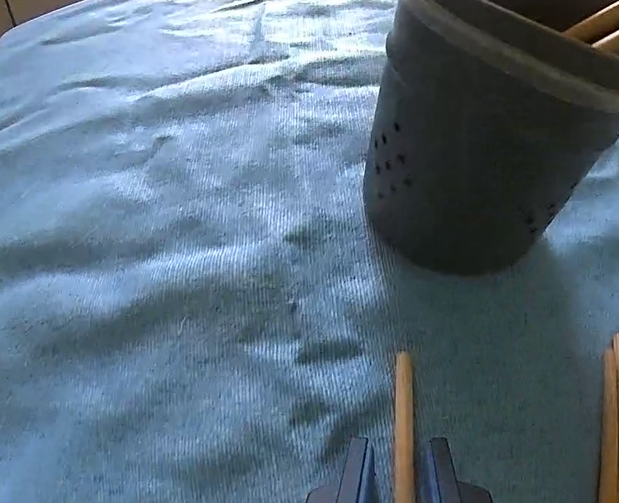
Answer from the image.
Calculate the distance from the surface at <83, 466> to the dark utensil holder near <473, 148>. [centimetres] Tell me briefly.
Around 15.2cm, point to point.
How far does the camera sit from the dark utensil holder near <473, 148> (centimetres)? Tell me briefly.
That's 10.4cm.
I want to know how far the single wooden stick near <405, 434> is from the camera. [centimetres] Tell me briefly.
Estimated at 11.9cm.
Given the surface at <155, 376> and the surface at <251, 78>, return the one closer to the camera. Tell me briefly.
Should be the surface at <155, 376>.
